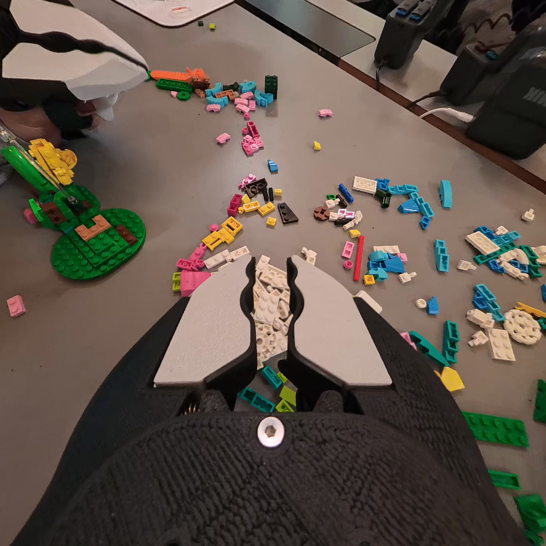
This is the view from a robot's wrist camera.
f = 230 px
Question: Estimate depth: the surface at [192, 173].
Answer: about 9.8 inches

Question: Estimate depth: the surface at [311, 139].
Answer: about 11.0 inches

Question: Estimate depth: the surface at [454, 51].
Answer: about 55.5 inches

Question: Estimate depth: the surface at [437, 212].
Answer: about 9.5 inches

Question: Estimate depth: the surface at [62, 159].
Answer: about 8.3 inches

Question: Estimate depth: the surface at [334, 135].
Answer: about 11.1 inches

